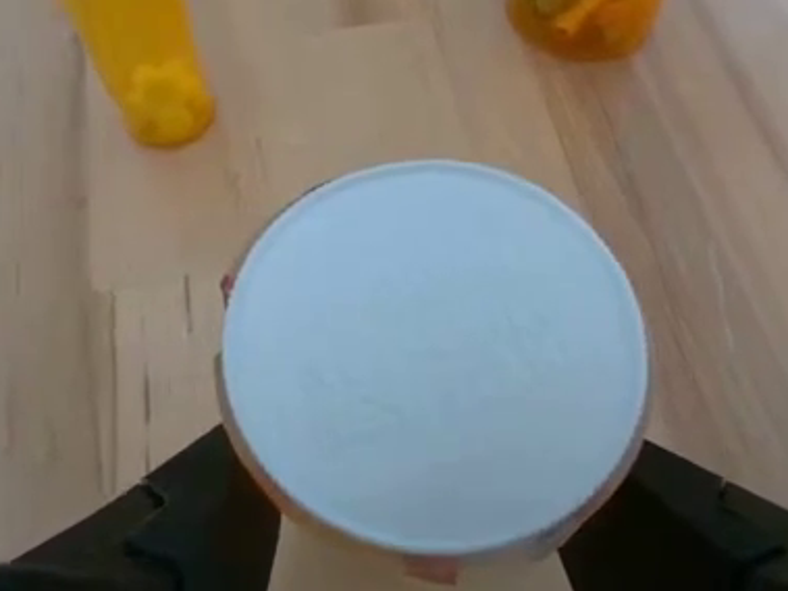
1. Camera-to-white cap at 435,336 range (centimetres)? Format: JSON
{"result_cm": 6.9}
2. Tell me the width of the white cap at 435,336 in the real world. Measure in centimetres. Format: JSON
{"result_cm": 4.3}
